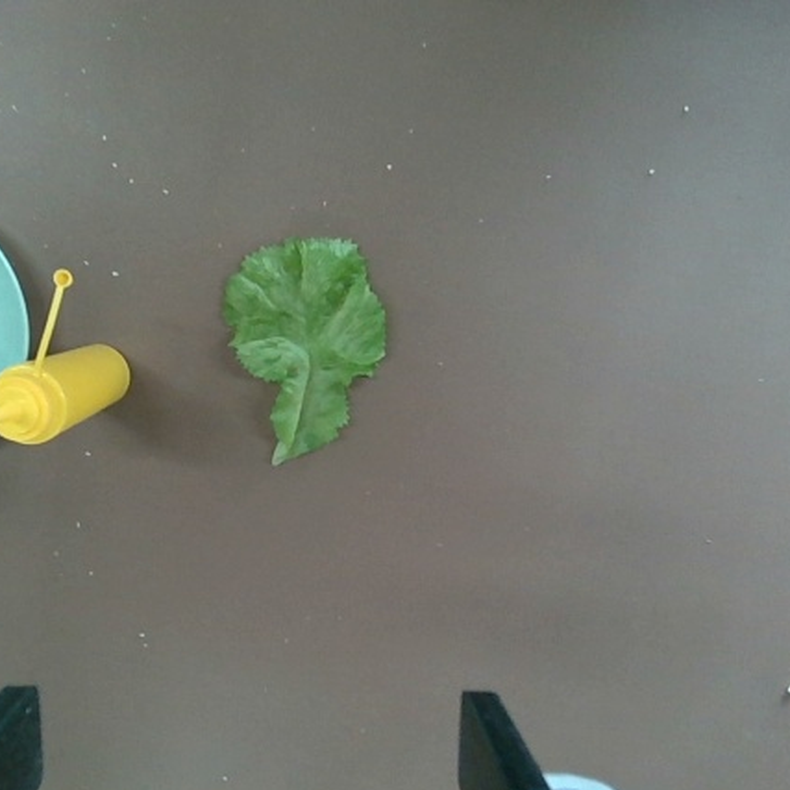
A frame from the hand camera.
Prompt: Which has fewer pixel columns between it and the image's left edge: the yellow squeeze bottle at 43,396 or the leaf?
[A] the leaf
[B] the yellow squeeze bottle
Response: B

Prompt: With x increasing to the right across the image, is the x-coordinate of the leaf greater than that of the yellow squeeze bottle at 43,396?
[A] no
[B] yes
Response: B

